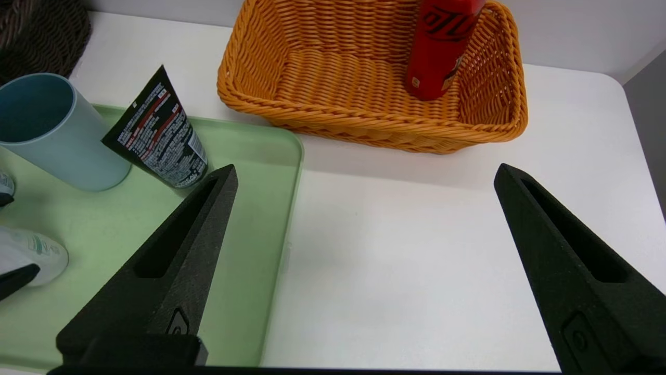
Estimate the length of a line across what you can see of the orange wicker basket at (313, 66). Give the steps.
True span: about 29.7 cm
Edge pixels: (218, 72), (523, 78)
Span in the image = sqrt((523 - 218)^2 + (78 - 72)^2) = 305 px
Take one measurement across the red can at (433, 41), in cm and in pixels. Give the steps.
True span: about 5.4 cm
Edge pixels: (414, 34), (463, 54)
Span in the image = sqrt((463 - 414)^2 + (54 - 34)^2) = 53 px
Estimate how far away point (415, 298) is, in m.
0.324
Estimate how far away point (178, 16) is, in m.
0.466
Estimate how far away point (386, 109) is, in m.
0.409
